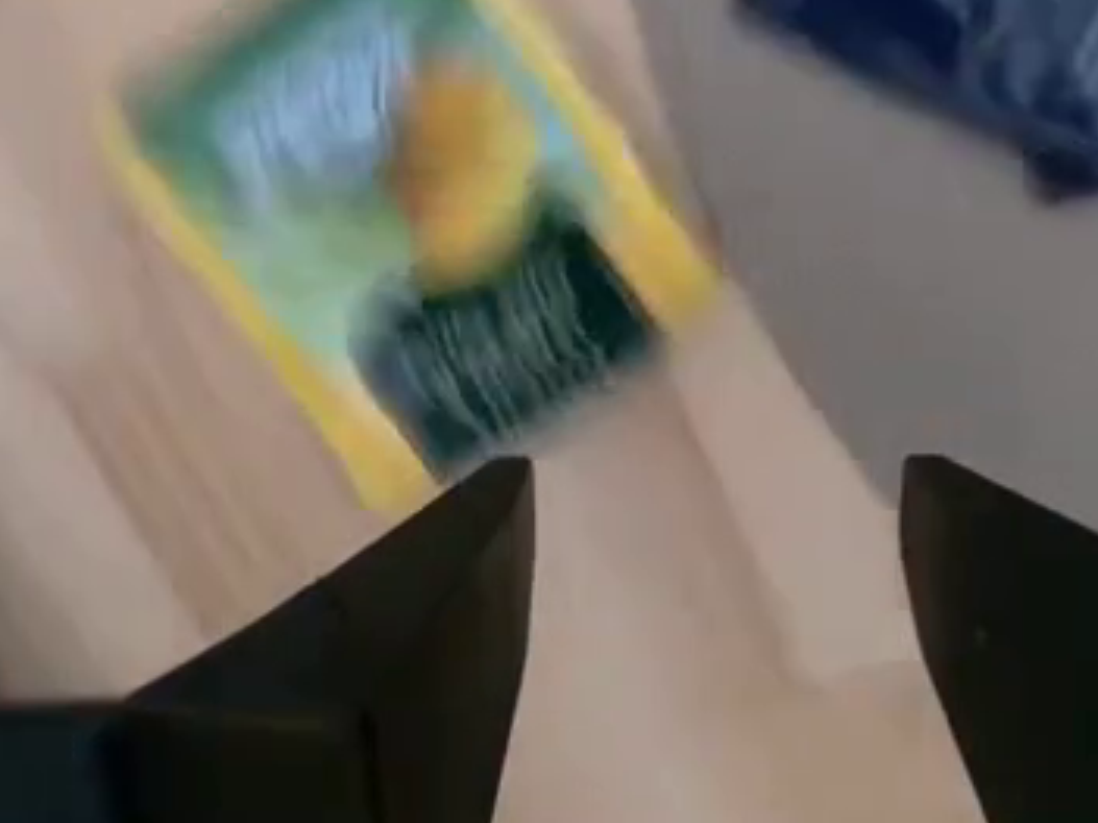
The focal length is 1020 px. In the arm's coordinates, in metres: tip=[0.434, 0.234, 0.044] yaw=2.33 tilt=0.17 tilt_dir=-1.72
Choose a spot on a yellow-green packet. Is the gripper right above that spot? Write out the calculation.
Yellow-green packet: at (405, 230)
Going straight down, the gripper lands at: (730, 382)
Gap right in the picture ≈ -0.048 m
Gap up in the picture ≈ 0.025 m
Picture right, in the arm's axes = (cos(yaw), sin(yaw)) = (cos(2.33), sin(2.33)) = (-0.688, 0.725)
Picture up, in the arm's axes = (-sin(yaw), cos(yaw)) = (-0.725, -0.688)
Move = gap right × picture right + gap up × picture up = -0.048 × (-0.688, 0.725) + 0.025 × (-0.725, -0.688) = (0.015, -0.052) m
New position = tip + move = (0.434, 0.234) + (0.015, -0.052) = (0.449, 0.182) m
Distance to move = √(0.015² + (-0.052)²) = 0.054 m
Lined up (within 0.02 m)? 0.054 ≥ 0.02, so no
